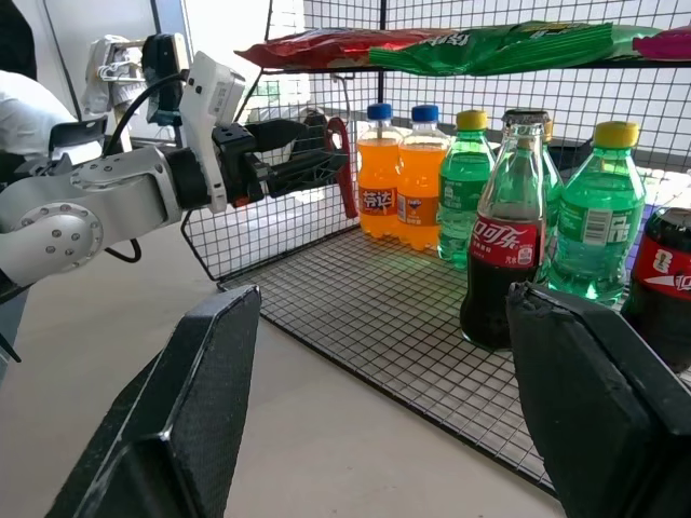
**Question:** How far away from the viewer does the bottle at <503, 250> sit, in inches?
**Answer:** 12 inches.

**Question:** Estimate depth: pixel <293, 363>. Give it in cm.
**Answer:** 34 centimeters.

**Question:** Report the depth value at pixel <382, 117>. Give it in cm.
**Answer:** 49 centimeters.

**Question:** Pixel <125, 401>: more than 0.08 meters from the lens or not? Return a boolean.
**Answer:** False

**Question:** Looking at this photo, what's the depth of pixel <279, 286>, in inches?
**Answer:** 17 inches.

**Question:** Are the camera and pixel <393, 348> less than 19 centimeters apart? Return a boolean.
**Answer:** False

